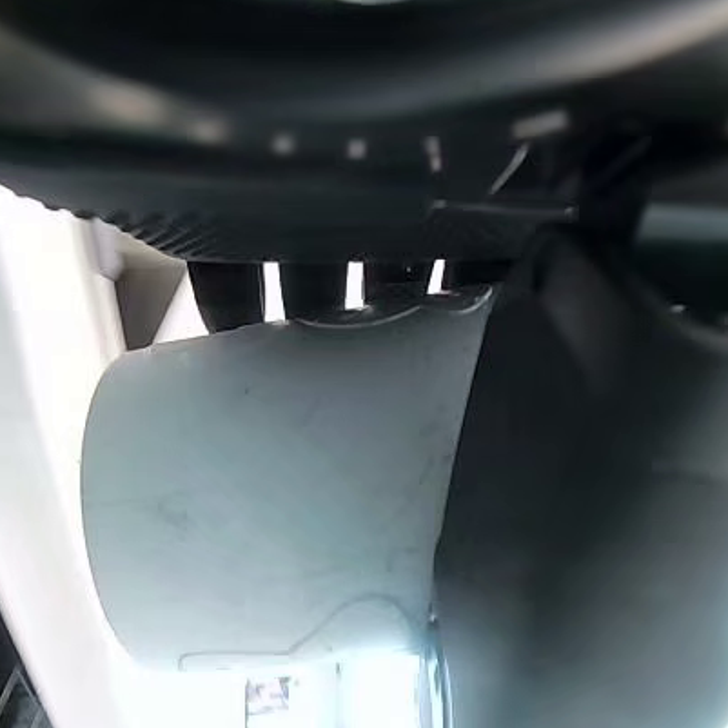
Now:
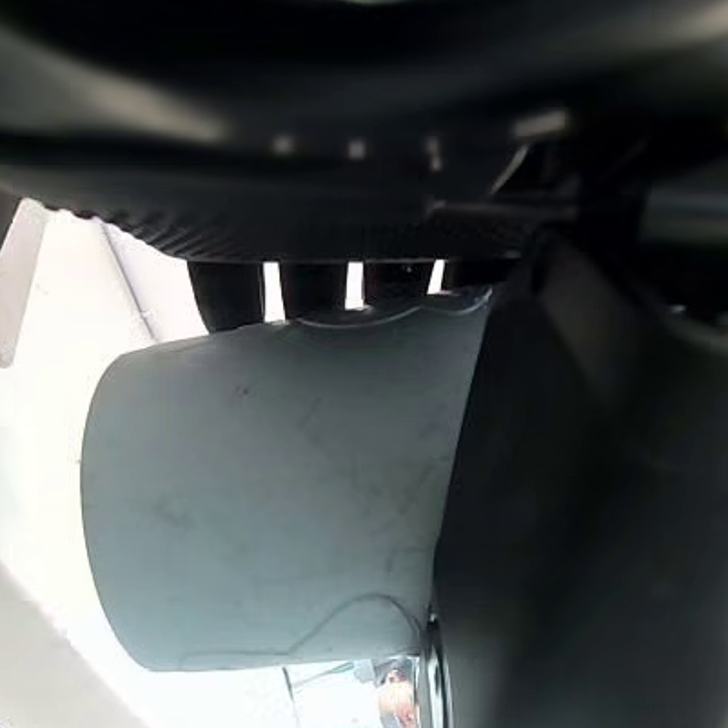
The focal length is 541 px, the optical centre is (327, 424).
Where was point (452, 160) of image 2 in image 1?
on the gripper
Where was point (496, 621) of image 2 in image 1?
on the gripper
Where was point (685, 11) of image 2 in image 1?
on the gripper
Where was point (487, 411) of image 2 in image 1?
on the gripper
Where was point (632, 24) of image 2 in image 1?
on the gripper
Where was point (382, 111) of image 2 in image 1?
on the gripper
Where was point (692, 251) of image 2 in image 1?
on the gripper
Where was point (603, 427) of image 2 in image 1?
on the gripper
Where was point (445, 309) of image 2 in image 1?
on the gripper
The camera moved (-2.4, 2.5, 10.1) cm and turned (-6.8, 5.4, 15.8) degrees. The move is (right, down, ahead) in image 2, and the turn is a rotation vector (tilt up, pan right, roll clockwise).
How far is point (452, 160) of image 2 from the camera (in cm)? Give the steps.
In image 1: it moves with the camera, so can't triangulate
Depth ≈ 5.1 cm
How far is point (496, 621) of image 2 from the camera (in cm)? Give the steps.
In image 1: it moves with the camera, so can't triangulate
Depth ≈ 6.2 cm
